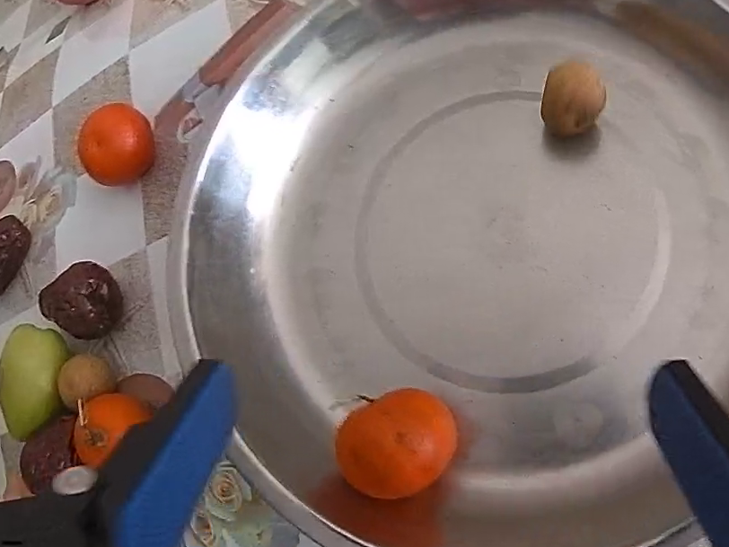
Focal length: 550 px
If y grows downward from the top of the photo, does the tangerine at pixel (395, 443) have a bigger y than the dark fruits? yes
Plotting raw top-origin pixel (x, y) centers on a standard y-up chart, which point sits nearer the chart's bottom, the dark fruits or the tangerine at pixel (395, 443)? the dark fruits
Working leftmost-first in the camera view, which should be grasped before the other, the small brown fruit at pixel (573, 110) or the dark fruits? the dark fruits
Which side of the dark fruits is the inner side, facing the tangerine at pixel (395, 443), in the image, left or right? right
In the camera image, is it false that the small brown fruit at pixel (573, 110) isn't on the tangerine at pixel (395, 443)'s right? yes
